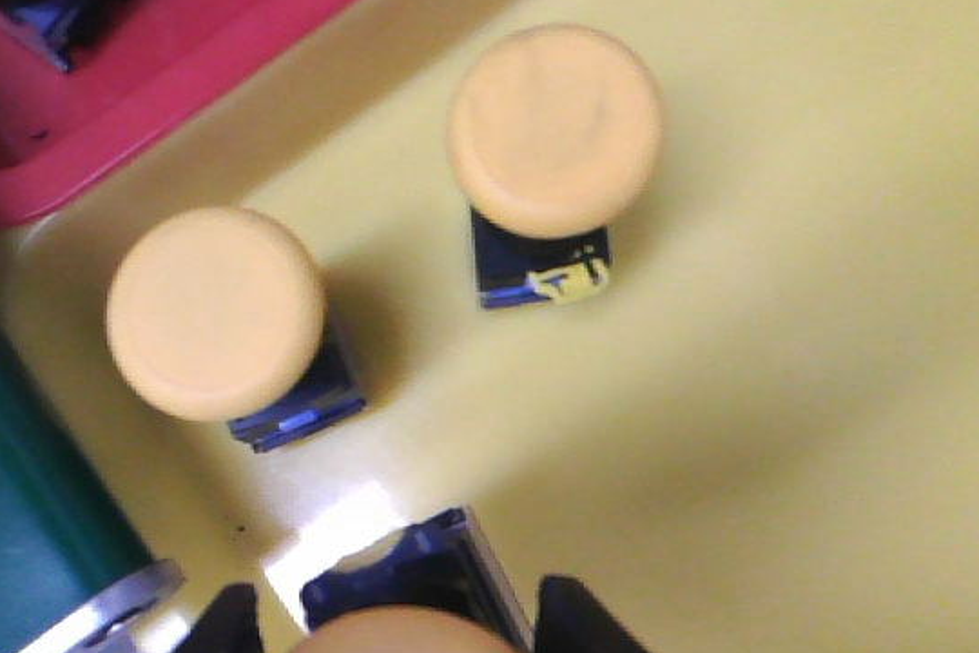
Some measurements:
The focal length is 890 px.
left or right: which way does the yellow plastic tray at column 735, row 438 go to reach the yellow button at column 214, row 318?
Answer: Left
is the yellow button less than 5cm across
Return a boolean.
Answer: True
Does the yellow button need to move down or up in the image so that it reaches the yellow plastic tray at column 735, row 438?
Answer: Down
